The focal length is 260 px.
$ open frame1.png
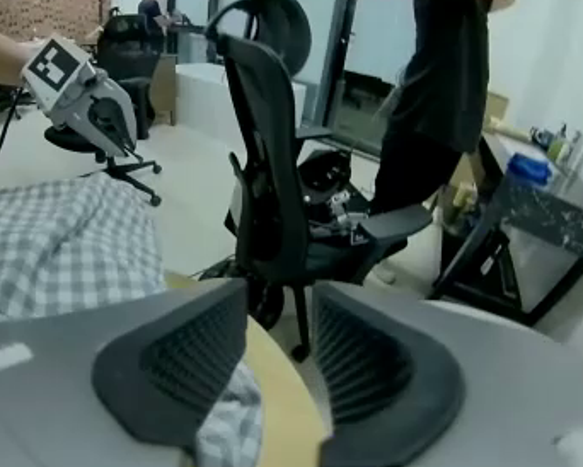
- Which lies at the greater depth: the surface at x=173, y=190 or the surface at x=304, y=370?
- My answer is the surface at x=173, y=190.
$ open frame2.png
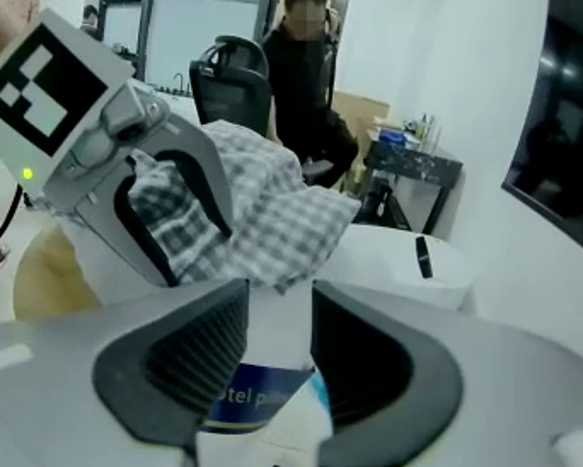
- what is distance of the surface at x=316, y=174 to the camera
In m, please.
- 1.075 m.
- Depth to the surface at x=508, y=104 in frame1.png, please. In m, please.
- Somewhere near 1.334 m.
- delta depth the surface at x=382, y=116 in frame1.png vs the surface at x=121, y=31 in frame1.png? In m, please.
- Roughly 1.248 m farther from the camera.
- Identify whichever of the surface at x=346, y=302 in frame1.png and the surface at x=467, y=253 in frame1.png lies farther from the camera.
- Farther: the surface at x=467, y=253 in frame1.png
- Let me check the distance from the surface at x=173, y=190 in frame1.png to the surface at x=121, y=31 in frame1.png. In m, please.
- Close to 1.147 m.
